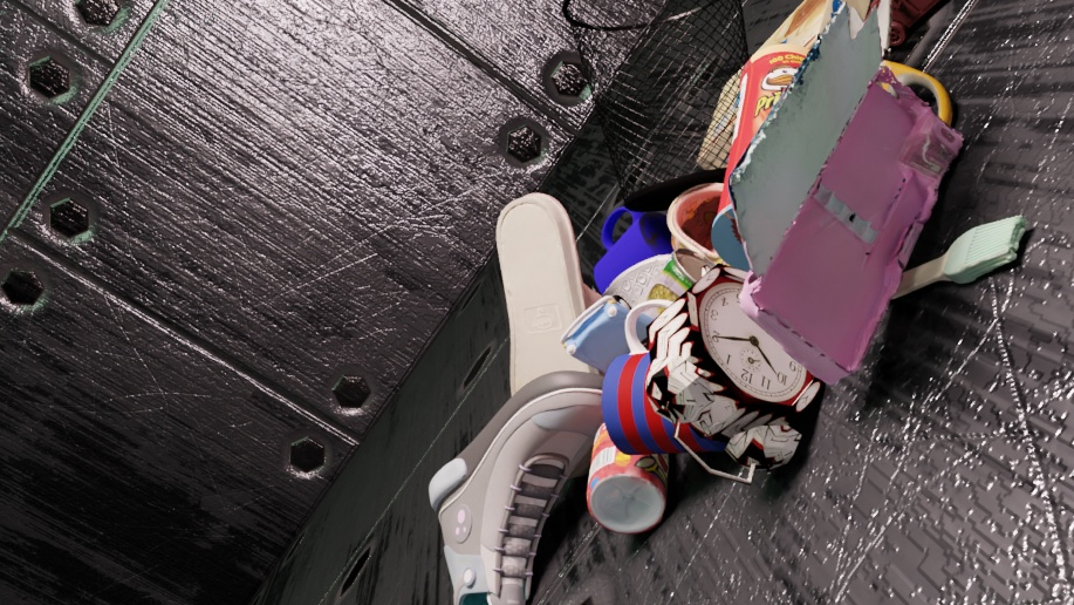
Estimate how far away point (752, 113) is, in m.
0.886
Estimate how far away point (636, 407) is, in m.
0.740
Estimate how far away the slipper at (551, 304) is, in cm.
102.4
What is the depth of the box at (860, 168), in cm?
66.8
